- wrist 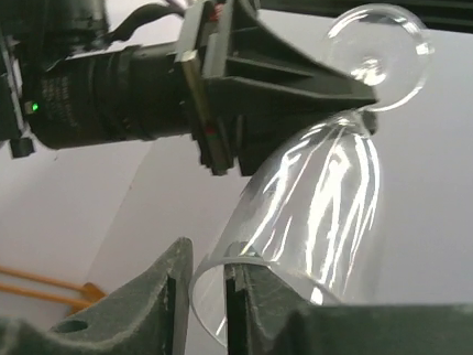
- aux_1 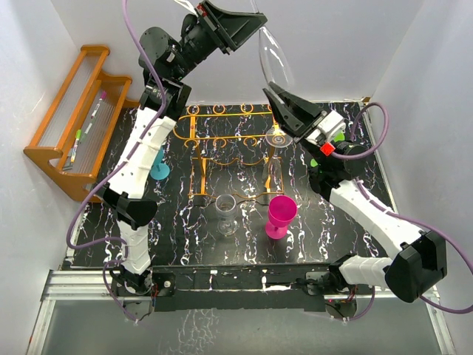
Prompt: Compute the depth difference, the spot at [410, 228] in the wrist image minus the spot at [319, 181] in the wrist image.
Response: The gap is 43.7 centimetres.

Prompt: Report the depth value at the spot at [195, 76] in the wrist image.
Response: I'd say 21.8 centimetres.

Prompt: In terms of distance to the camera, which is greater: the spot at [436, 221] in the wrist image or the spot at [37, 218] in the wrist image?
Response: The spot at [37, 218] in the wrist image, by depth.

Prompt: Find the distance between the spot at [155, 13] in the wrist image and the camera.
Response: Around 27.2 centimetres.

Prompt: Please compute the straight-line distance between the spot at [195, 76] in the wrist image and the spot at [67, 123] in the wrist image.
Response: Around 9.6 centimetres, point to point.

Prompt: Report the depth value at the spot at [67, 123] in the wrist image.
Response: Somewhere near 26.4 centimetres.

